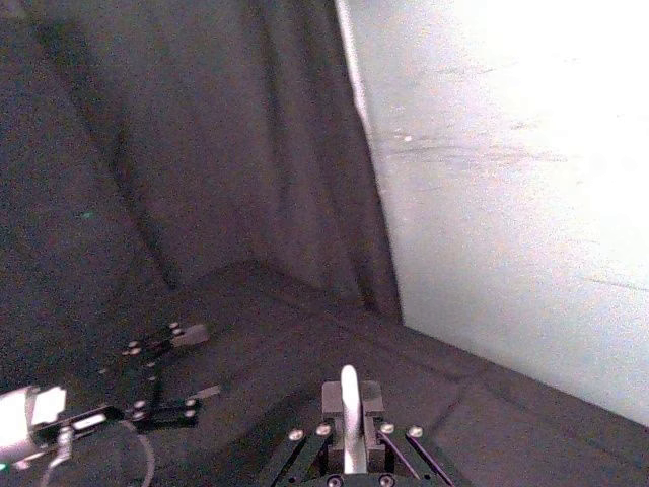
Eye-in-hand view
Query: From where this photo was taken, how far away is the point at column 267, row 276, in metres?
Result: 0.779 metres
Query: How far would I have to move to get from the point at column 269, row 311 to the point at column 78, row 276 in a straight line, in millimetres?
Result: 369 millimetres
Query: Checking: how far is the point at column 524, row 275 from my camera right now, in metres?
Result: 0.711 metres
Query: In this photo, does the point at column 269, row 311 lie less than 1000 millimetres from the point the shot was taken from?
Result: yes
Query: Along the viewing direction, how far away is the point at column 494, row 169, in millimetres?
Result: 672 millimetres
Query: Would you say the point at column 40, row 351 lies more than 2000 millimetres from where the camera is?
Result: no
